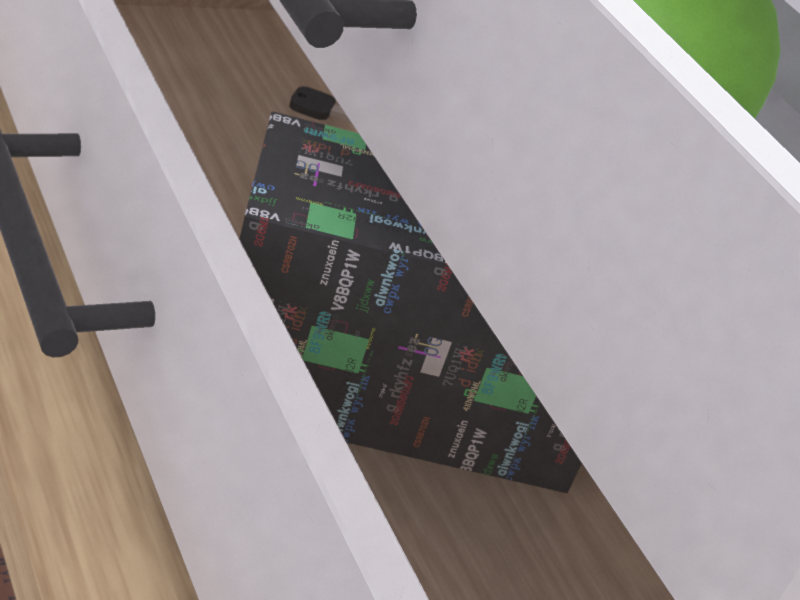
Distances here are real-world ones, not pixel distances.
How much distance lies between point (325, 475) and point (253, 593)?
56 millimetres

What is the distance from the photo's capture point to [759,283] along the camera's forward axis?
0.269 meters

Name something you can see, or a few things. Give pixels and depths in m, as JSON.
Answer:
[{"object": "key", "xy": [316, 104], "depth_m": 0.624}]

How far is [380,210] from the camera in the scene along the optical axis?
0.429 metres

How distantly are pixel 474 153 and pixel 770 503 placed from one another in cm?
12.9

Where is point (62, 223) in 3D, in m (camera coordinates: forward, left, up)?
(0.503, 0.122, 0.028)

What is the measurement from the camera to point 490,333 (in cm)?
43.0

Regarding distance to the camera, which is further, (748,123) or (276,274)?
(276,274)

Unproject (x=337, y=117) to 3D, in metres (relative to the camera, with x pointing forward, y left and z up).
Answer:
(0.626, 0.028, 0.082)

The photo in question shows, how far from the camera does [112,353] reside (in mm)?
457

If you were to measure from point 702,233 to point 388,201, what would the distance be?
16.6cm

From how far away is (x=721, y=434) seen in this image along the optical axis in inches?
11.10

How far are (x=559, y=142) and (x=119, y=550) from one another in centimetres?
18.9

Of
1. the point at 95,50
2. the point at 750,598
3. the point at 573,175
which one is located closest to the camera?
the point at 750,598

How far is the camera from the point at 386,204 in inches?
17.03

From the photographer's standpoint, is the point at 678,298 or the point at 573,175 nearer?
the point at 678,298

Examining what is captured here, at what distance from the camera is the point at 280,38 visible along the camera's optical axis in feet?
2.205

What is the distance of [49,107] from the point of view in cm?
50.9
